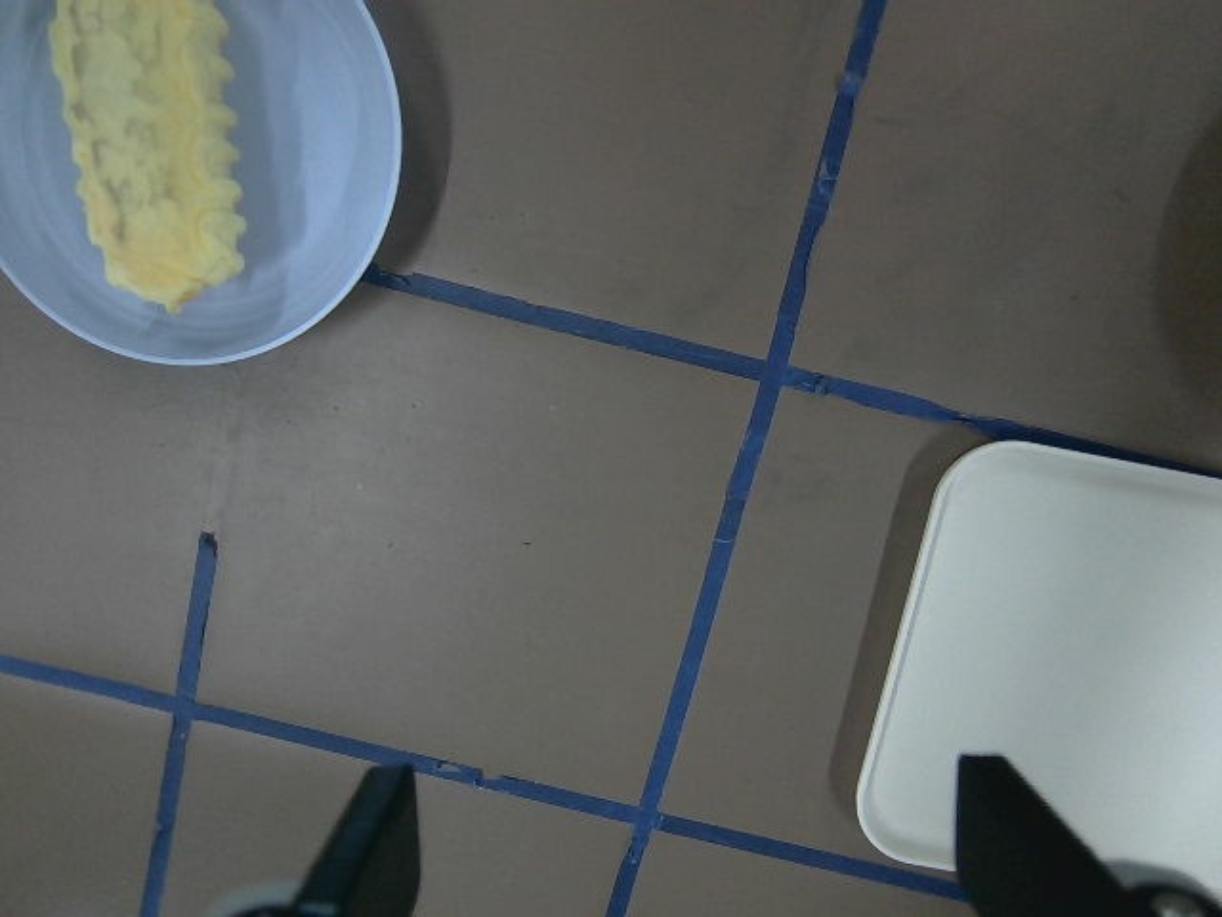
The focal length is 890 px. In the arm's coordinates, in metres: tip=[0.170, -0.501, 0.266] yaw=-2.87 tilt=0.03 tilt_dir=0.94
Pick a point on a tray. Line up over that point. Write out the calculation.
Tray: at (1070, 669)
Where the gripper would land: (654, 505)
Error right in the image ~ 0.203 m
Error up in the image ~ -0.088 m
Image right, in the arm's axes = (cos(yaw), sin(yaw)) = (cos(-2.87), sin(-2.87)) = (-0.963, -0.268)
Image up, in the arm's axes = (-sin(yaw), cos(yaw)) = (0.268, -0.963)
Move = error right * image right + error up * image up = 0.203 * (-0.963, -0.268) + (-0.088) * (0.268, -0.963) = (-0.219, 0.030) m
Target = tip + move = (0.170, -0.501) + (-0.219, 0.030) = (-0.049, -0.471) m
Length of the move = sqrt((-0.219)**2 + 0.030**2) = 0.221 m
Lined up to begin with (within 0.02 m)? 0.221 >= 0.02, so no
